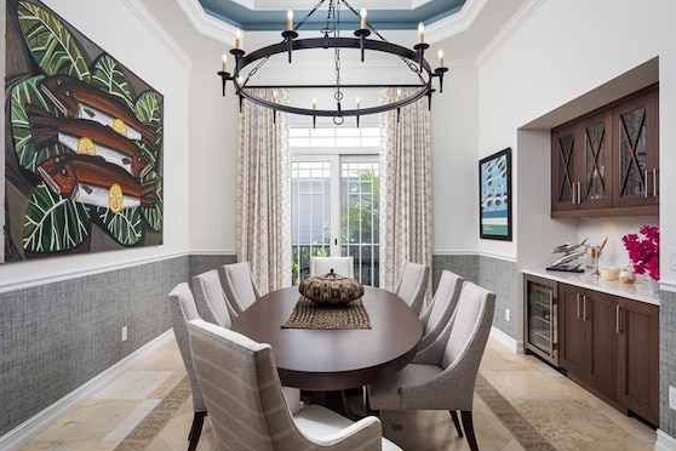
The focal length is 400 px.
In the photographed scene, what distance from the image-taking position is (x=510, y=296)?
386 centimetres

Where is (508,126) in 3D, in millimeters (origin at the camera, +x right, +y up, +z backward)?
(1689, 982, -3917)

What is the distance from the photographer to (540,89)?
329cm

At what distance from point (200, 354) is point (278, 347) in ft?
1.71

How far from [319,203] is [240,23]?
2.13 meters

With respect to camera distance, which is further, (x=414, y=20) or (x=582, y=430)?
(x=414, y=20)

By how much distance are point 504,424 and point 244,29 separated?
415 cm

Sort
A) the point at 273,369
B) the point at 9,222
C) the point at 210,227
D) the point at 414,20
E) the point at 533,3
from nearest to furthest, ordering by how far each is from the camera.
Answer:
1. the point at 273,369
2. the point at 9,222
3. the point at 533,3
4. the point at 414,20
5. the point at 210,227

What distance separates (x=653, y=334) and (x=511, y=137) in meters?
2.15

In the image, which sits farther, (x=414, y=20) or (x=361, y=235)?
(x=361, y=235)

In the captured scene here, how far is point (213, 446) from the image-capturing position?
2.16m

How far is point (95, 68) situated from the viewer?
279 centimetres

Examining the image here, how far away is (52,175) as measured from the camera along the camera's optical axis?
2380 millimetres

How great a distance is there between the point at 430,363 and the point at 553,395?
48.7 inches

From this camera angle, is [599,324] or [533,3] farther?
[533,3]

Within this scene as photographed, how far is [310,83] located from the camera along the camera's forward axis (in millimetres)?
4645

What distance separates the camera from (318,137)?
4.85 m

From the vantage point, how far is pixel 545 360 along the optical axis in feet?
11.4

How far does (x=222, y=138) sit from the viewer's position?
471cm

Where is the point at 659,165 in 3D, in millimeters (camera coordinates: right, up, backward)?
(1884, 353, -2315)

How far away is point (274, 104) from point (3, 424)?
7.67ft

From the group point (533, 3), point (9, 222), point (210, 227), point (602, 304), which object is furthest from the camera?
point (210, 227)

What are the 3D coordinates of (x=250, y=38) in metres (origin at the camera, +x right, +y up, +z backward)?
(-0.93, 1.97, -4.15)
